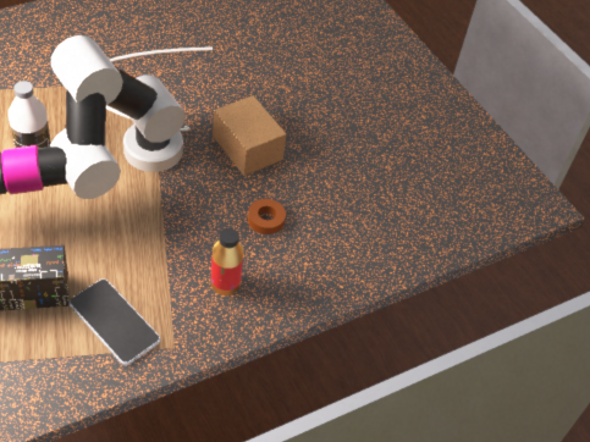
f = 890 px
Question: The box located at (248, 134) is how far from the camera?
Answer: 1.60 m

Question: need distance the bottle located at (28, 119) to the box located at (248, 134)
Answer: 0.39 m

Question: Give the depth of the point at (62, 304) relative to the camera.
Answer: 1.41 m

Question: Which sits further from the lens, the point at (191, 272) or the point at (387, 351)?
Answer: the point at (387, 351)

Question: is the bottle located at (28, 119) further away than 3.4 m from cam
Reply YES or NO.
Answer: NO

